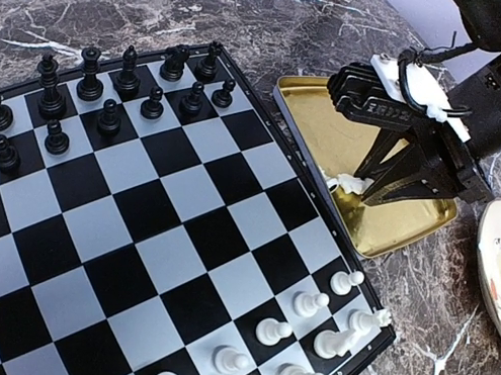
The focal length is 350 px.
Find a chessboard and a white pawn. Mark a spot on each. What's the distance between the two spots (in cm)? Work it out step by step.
Chessboard: at (92, 248), depth ≈ 18.5 cm
White pawn: at (270, 332), depth ≈ 18.7 cm
Gap across the image ≈ 11.0 cm
Depth gap = 18.7 − 18.5 = 0.2 cm
Total distance = √(gap across the image² + depth gap²) = √(11.0² + 0.2²) = 11.0 cm
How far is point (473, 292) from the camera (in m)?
0.29
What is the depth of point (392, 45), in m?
0.42
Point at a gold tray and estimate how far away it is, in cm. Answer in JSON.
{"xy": [338, 143], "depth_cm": 29.4}
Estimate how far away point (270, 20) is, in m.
0.34
